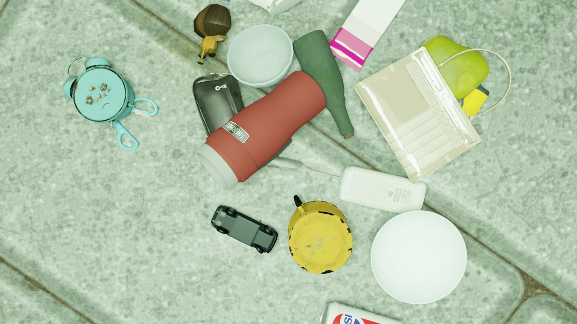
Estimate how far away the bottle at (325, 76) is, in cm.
66.0
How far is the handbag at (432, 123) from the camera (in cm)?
62.2
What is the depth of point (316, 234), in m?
0.606
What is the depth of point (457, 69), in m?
0.627
